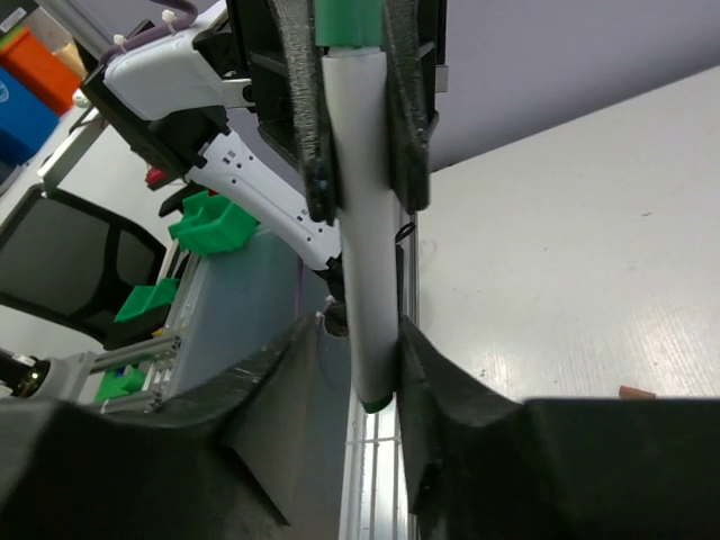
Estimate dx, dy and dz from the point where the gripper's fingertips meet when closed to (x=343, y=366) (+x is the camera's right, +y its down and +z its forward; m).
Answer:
(-0.032, 0.126, 0.502)

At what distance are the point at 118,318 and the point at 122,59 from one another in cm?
110.2

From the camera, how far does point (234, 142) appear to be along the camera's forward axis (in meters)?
0.491

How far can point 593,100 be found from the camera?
2.344ft

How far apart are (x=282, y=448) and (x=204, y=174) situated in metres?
0.439

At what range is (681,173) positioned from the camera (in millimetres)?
554

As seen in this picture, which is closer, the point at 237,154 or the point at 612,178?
the point at 237,154

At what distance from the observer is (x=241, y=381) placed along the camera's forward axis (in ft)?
0.292

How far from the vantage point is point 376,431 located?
0.565 metres

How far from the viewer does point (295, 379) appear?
0.107 metres

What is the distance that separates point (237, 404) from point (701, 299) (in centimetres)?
53.6

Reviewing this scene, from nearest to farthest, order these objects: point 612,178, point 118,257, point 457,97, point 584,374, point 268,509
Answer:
point 268,509 < point 584,374 < point 612,178 < point 457,97 < point 118,257

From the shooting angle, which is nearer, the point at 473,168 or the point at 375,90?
the point at 375,90

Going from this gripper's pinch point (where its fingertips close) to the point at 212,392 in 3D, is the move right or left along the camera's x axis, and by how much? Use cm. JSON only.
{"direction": "left", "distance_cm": 2.4}

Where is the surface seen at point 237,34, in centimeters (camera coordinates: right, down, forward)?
(-4.5, -8.1, 15.2)

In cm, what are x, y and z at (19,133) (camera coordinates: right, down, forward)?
(-173.5, -66.8, 217.7)

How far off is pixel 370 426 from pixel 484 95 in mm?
544

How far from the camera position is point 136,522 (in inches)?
1.71

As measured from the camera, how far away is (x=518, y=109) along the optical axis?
737mm

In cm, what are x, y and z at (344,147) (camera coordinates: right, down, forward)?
(-0.5, -2.4, 8.9)

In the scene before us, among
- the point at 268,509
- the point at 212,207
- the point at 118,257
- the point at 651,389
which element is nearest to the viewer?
the point at 268,509

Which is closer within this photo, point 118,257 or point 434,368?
point 434,368

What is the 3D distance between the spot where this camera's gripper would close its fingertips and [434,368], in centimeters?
5.6

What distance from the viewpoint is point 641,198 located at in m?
0.562

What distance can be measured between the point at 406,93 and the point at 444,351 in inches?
20.71

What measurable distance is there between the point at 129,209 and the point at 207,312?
1.081m

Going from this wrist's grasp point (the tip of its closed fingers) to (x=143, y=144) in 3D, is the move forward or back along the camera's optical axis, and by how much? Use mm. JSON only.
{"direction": "forward", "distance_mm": 299}
